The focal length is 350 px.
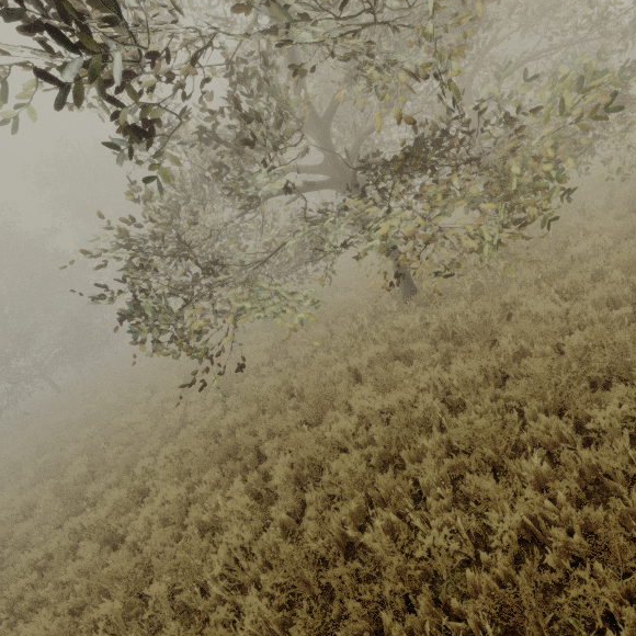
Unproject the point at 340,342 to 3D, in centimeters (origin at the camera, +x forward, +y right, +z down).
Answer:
(940, 59, 64)

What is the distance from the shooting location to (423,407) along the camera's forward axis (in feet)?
18.2

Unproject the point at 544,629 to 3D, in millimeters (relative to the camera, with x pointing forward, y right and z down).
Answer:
(2805, 1734, 2385)

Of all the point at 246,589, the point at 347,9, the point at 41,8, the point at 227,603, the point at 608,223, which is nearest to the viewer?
the point at 41,8

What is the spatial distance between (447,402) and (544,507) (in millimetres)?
2429

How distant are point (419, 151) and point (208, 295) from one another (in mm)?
5176

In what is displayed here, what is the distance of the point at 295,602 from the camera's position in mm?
4290

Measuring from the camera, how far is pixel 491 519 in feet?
12.4

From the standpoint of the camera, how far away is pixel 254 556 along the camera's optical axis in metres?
4.92

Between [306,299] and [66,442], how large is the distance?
1394 centimetres

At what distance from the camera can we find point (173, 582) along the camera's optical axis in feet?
16.4

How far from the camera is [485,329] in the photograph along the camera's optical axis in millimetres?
6796

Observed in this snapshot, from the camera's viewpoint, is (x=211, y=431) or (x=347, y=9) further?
(x=211, y=431)

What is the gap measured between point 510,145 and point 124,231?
20.9 feet

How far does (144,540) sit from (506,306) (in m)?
8.62

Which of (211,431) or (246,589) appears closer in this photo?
(246,589)

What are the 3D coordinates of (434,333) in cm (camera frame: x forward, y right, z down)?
(755, 249, 32)

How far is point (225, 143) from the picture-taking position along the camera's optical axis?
617 cm

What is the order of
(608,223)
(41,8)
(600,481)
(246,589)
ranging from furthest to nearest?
(608,223)
(246,589)
(600,481)
(41,8)

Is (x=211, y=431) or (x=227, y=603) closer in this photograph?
(x=227, y=603)

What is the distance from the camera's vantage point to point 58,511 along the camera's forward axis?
8.76 metres

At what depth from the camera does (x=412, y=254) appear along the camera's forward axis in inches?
229
